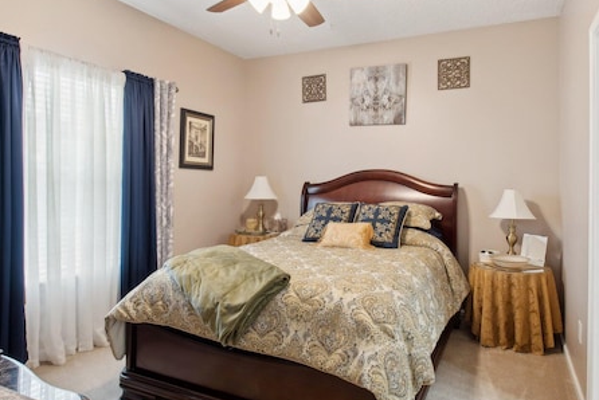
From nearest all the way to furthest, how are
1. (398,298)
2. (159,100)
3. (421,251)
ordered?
1. (398,298)
2. (421,251)
3. (159,100)

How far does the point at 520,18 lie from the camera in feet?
10.3

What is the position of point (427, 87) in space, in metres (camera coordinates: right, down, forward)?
(1.28, -1.11, 3.61)

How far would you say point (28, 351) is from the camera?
2.82 m

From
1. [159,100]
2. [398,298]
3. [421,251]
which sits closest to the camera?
[398,298]

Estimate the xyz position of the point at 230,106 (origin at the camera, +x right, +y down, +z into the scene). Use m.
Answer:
(-0.78, -1.09, 4.53)

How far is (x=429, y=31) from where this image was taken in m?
3.54

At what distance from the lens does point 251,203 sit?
4.75 m

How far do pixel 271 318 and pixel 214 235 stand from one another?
2.62m

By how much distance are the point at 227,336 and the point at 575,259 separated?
7.13 ft

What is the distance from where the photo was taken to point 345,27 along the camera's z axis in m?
3.56

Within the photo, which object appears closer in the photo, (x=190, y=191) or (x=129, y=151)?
(x=129, y=151)

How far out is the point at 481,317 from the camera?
2.90 m

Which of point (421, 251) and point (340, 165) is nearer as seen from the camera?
point (421, 251)

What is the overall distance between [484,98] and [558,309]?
1914 mm

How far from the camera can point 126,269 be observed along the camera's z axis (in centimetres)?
338

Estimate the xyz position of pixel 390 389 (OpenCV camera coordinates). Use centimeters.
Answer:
(38, 78, 155)

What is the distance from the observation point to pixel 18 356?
2.65 m

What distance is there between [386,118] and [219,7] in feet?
6.25

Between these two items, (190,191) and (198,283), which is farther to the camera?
(190,191)

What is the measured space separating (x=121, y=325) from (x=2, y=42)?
1909 millimetres

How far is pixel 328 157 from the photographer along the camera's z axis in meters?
4.17

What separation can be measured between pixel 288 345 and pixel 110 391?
1.35 metres
